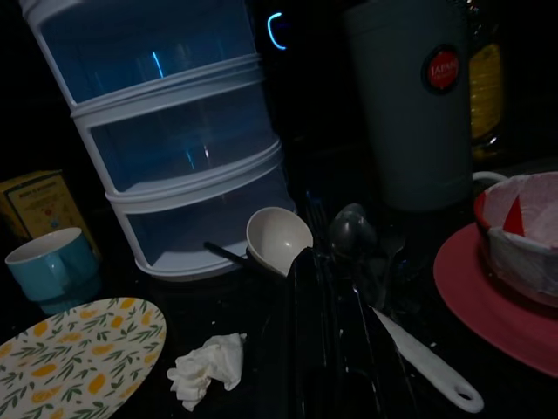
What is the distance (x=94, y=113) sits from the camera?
34.8cm

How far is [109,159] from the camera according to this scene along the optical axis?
383mm

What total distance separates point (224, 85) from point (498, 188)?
0.873 ft

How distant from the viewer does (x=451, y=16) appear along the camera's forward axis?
346 mm

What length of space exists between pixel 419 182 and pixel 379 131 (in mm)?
77

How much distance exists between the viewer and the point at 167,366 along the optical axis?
289 millimetres

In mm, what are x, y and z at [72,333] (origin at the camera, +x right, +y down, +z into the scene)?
(-209, 127, 352)

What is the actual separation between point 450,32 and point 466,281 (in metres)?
0.243

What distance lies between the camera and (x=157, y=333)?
32.4cm

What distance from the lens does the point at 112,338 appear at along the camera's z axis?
33.3 cm

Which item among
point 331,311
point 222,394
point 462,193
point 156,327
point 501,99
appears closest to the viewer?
point 331,311

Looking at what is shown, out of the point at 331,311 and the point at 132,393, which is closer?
the point at 331,311

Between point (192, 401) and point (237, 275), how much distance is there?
16.1 centimetres

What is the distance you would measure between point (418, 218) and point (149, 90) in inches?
12.59

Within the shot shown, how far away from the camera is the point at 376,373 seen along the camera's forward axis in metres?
0.066

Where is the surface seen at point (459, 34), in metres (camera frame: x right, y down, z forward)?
(0.179, -0.174, 0.355)

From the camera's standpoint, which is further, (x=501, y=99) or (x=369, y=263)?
(x=501, y=99)

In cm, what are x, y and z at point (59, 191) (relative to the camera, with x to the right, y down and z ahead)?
(-28.7, -2.0, 45.4)

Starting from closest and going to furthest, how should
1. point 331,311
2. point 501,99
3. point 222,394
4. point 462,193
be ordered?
1. point 331,311
2. point 222,394
3. point 462,193
4. point 501,99

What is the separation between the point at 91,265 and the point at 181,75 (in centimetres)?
25.5

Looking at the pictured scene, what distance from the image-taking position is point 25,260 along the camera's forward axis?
37.5 cm

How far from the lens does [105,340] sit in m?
0.334

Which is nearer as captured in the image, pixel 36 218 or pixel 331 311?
pixel 331 311
